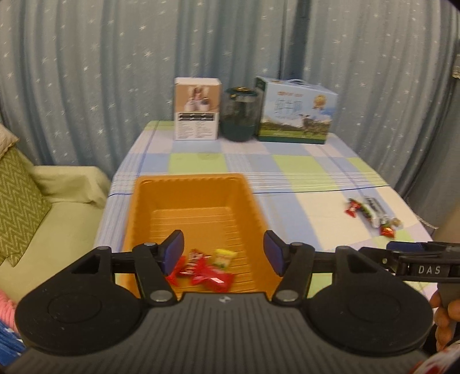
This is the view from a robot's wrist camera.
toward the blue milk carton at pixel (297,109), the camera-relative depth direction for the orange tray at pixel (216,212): farther
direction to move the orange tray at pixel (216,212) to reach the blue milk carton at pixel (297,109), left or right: right
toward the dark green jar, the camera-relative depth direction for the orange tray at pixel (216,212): farther
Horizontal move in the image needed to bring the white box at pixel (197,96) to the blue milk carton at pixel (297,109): right.
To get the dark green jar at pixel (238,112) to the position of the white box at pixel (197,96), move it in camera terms 0.125 meters left, 0.034 meters up and 0.049 meters back.
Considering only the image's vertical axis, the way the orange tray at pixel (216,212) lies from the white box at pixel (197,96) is down.
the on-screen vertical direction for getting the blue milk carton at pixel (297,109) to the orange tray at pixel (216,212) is down
